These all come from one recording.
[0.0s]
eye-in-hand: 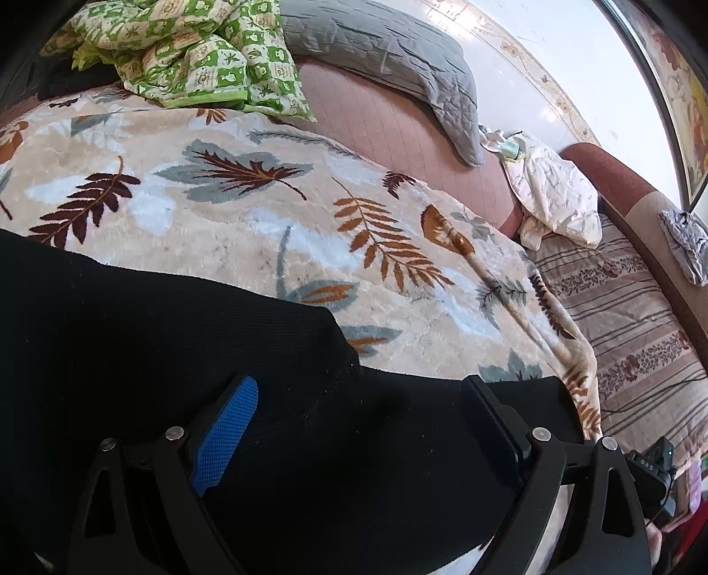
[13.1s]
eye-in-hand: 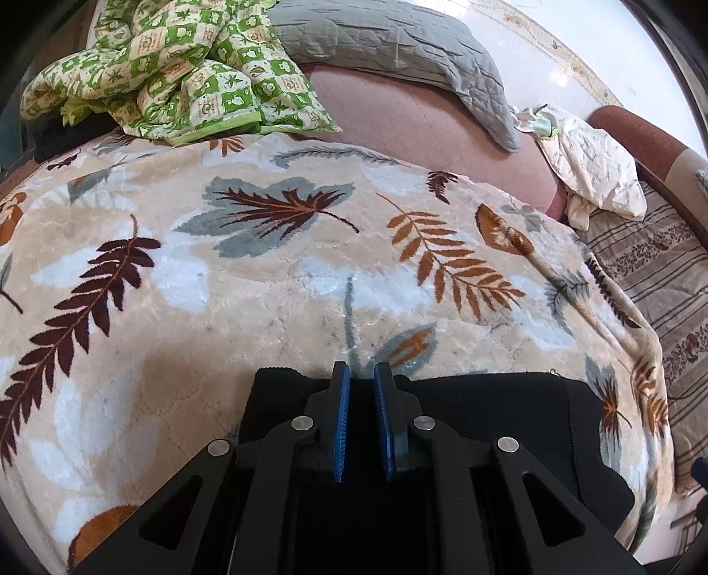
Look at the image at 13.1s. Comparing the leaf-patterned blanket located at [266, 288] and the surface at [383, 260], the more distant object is the surface at [383, 260].
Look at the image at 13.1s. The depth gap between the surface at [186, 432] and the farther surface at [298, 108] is 8.7 in.
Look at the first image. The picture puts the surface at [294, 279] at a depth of 6.9 in.
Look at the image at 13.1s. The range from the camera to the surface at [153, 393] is 3.8 in.
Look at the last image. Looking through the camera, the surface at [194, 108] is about 9.5 in away.
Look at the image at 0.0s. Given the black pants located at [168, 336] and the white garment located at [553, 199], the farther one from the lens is the white garment.
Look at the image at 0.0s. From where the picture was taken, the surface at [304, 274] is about 7.2 in away.
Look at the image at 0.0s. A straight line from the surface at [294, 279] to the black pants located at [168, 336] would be 3.6 in long.
